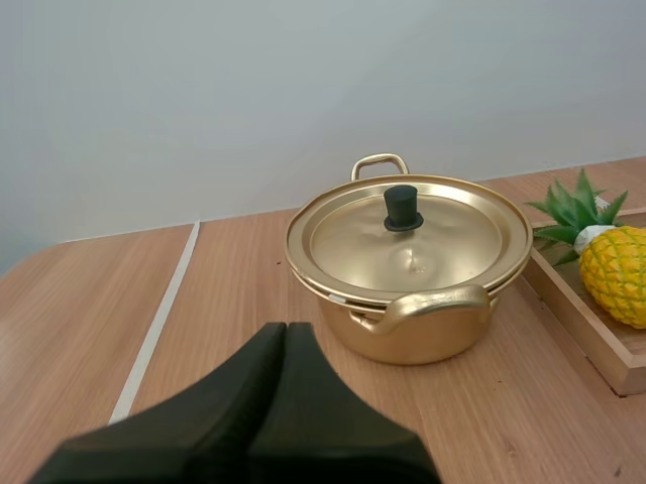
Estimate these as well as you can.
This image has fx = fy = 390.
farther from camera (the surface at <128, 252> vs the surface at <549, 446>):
the surface at <128, 252>
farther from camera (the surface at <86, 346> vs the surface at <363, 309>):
the surface at <86, 346>
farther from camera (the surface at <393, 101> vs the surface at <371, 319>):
the surface at <393, 101>
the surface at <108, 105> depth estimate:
40.7 centimetres
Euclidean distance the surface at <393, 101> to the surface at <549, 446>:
34.6 centimetres
